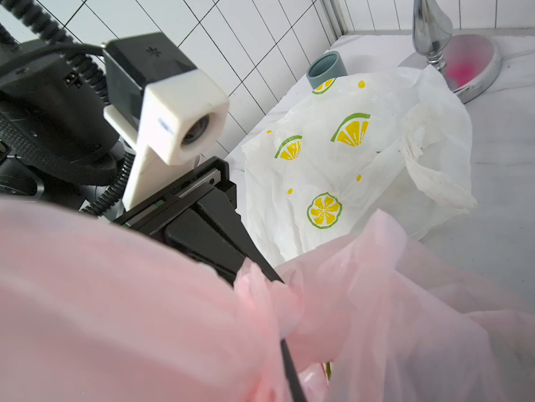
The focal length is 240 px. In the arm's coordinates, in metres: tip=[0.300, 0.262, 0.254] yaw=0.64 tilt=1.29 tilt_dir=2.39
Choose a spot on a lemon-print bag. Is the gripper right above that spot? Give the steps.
Lemon-print bag: at (370, 146)
Spot straight below the gripper: (388, 400)
Offset right in the picture ≈ 0.083 m (measured in the arm's xy plane; from this camera angle, the point appears left of the landing spot)
Offset up in the picture ≈ 0.309 m
Picture right, in the arm's axes = (cos(yaw), sin(yaw)) = (cos(0.64), sin(0.64)) = (0.802, 0.597)
Picture up, in the arm's axes = (-sin(yaw), cos(yaw)) = (-0.597, 0.802)
Move = offset right × picture right + offset up × picture up = 0.083 × (0.802, 0.597) + 0.309 × (-0.597, 0.802) = (-0.118, 0.297) m
Goal = tip + move = (0.300, 0.262) + (-0.118, 0.297) = (0.182, 0.559) m
Distance to move = √((-0.118)² + 0.297²) = 0.320 m
Lined up (within 0.02 m)? 0.320 ≥ 0.02, so no
